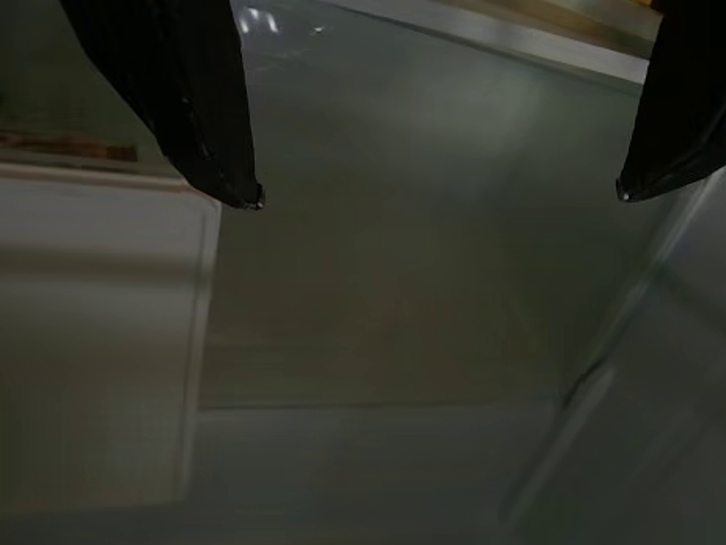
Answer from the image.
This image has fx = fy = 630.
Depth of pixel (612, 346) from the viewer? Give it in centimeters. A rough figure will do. 44cm
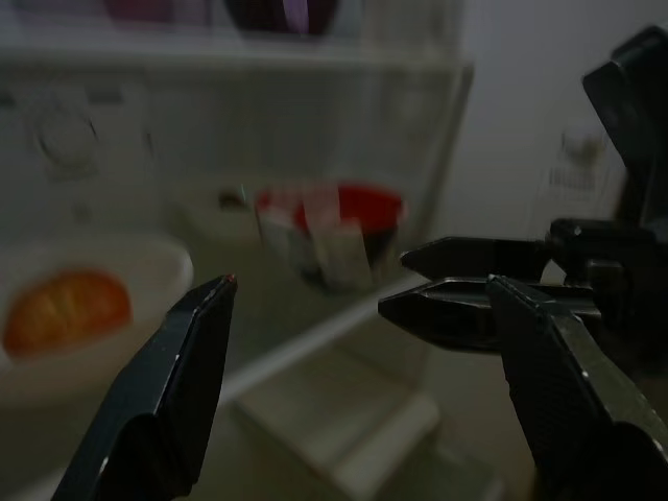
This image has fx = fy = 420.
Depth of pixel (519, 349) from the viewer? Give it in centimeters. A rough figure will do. 9cm
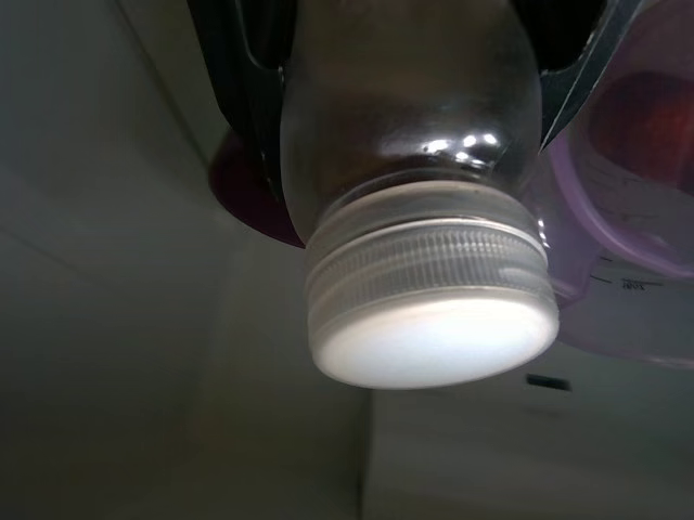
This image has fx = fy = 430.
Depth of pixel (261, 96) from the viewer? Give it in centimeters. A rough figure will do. 7cm
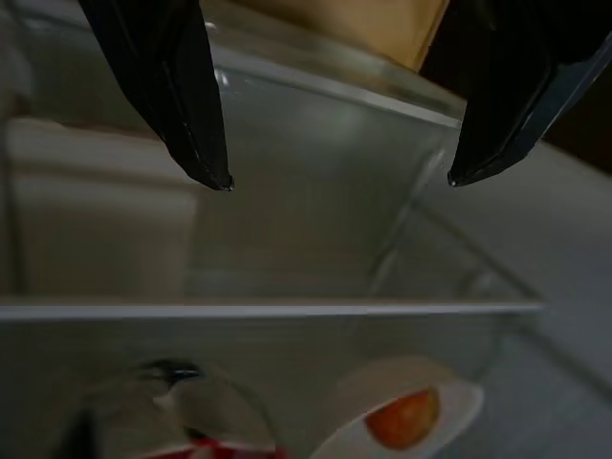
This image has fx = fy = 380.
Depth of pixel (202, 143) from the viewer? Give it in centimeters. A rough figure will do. 9cm
